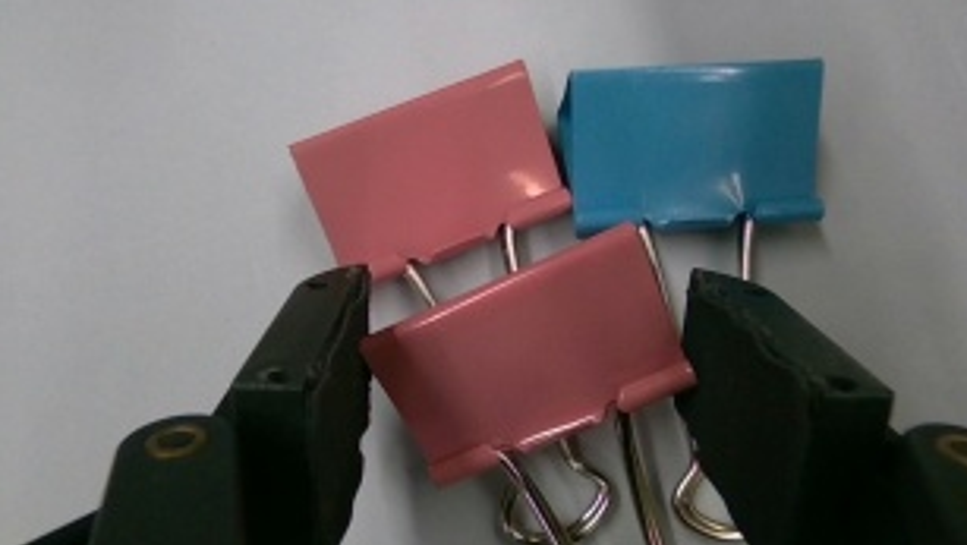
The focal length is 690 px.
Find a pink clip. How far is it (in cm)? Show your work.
Pixel: (508, 370)
Edge pixels: (405, 415), (662, 303)
Span in pixels = √((662 - 405)² + (415 - 303)²) = 280 px
Real span ≈ 3.5 cm
Distance = focal length · real span / span in pixels = 690 · 3.5 / 280 = 8.6 cm
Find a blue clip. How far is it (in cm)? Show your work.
Pixel: (688, 137)
Edge pixels: (566, 154), (814, 142)
Span in pixels = √((814 - 566)² + (154 - 142)²) = 248 px
Real span ≈ 4.1 cm
Distance = focal length · real span / span in pixels = 690 · 4.1 / 248 = 11.4 cm
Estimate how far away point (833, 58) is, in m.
0.134
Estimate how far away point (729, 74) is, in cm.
10.9
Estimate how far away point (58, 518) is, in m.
0.113
